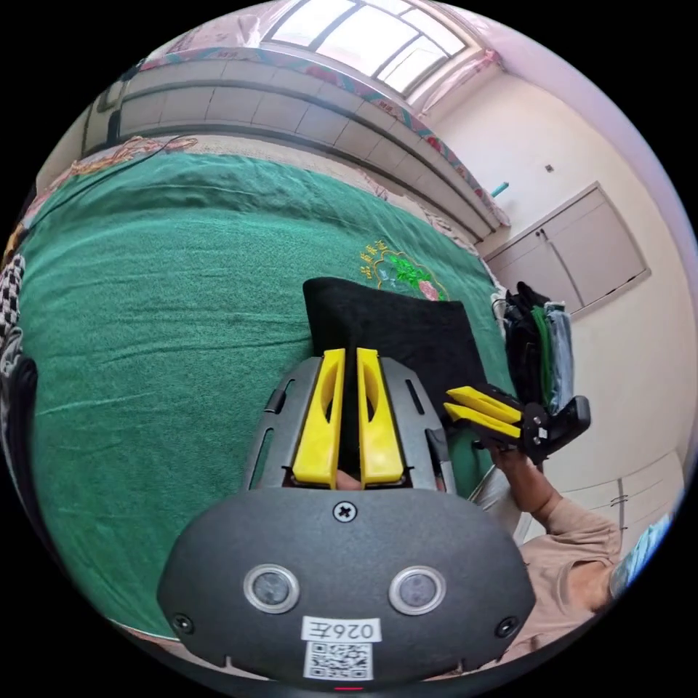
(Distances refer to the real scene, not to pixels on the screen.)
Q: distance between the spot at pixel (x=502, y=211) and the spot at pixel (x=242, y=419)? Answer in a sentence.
The direct distance between the spot at pixel (x=502, y=211) and the spot at pixel (x=242, y=419) works out to 350.7 centimetres.
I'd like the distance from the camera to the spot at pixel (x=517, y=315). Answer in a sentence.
The spot at pixel (x=517, y=315) appears at a camera distance of 79.0 centimetres.
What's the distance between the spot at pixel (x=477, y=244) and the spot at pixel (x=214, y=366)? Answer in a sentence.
The straight-line distance between the spot at pixel (x=477, y=244) and the spot at pixel (x=214, y=366) is 360.7 centimetres.
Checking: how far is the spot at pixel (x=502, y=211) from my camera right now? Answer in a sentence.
From where the picture was taken, the spot at pixel (x=502, y=211) is about 196.4 centimetres away.
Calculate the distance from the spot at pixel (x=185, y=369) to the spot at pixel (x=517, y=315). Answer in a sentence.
The 3D distance between the spot at pixel (x=185, y=369) and the spot at pixel (x=517, y=315) comes to 117.9 centimetres.
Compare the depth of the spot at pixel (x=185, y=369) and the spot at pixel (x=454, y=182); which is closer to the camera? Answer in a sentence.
In the comparison between the spot at pixel (x=185, y=369) and the spot at pixel (x=454, y=182), the closer to the camera is the spot at pixel (x=185, y=369).
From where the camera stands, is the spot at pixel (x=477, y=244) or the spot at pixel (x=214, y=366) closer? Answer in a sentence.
Of the spot at pixel (x=477, y=244) and the spot at pixel (x=214, y=366), nearest the camera position is the spot at pixel (x=214, y=366).
